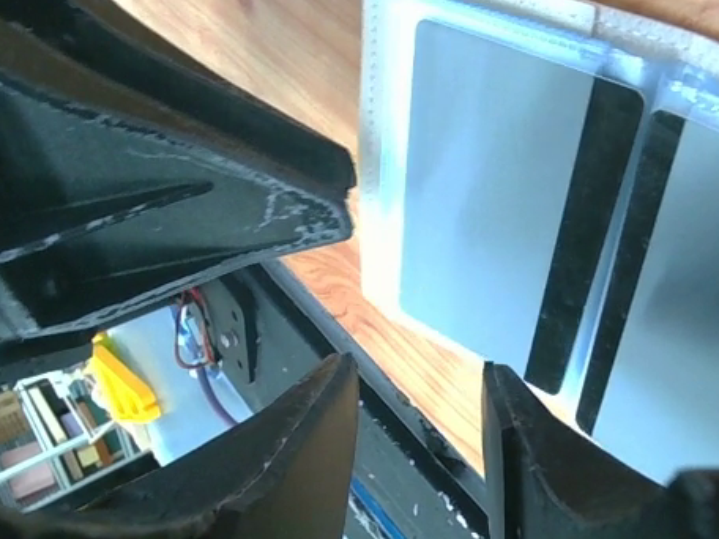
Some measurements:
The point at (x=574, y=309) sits 15.4 cm from the camera.
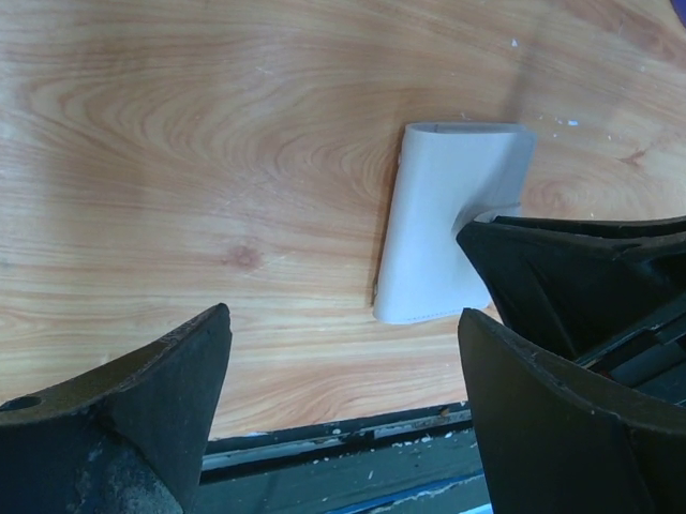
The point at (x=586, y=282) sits 17.5 cm from the camera.
